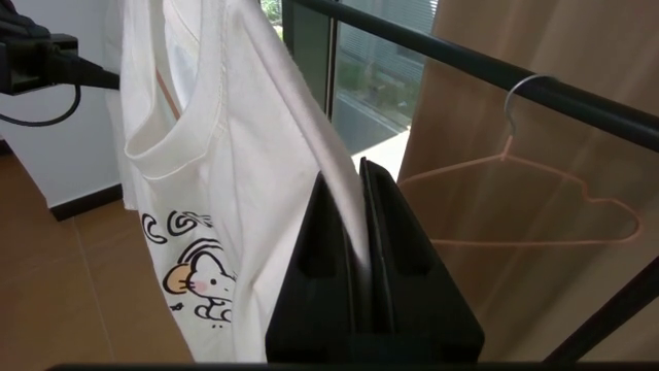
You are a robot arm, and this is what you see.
**Is the surface at x=610, y=39 less than 19 cm out from the lens? Reply YES or NO.**
NO

**Would you say the surface at x=574, y=158 or the surface at x=318, y=58 is farther from the camera?**
The surface at x=318, y=58

**Which is the more distant of the surface at x=340, y=86 and the surface at x=518, y=51?**
The surface at x=340, y=86

**Looking at this photo, would you say the surface at x=519, y=25 is nearer to the camera than the surface at x=148, y=330? Reply YES or NO.**
YES

**Length of the straight line joining the surface at x=519, y=25 and the surface at x=318, y=58, in centimeters?**
83.5 cm

